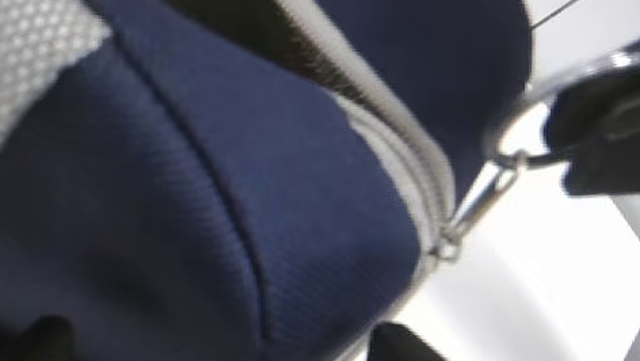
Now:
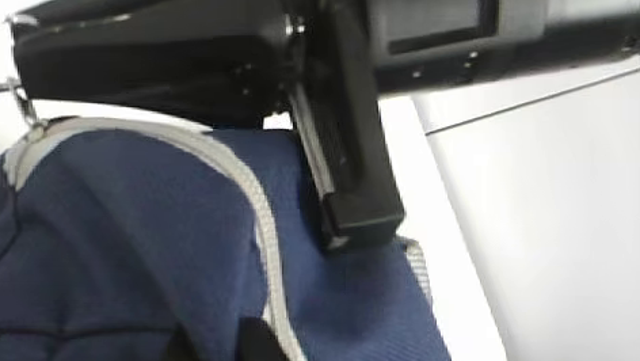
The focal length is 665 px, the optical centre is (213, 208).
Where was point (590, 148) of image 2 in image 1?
out of view
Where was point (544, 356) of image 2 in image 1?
out of view
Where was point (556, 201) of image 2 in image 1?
out of view
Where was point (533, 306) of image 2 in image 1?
out of view
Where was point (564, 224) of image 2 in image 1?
out of view
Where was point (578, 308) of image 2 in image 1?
out of view
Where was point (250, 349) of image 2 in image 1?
on the gripper
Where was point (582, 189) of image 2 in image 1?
out of view
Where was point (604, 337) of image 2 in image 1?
out of view
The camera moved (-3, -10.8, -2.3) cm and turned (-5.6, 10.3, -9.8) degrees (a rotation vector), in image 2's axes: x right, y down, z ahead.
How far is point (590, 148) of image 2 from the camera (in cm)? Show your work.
In image 1: out of view, so can't triangulate
Depth by eye ≈ 57.7 cm
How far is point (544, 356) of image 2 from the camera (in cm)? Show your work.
In image 1: out of view, so can't triangulate
Depth by eye ≈ 68.1 cm
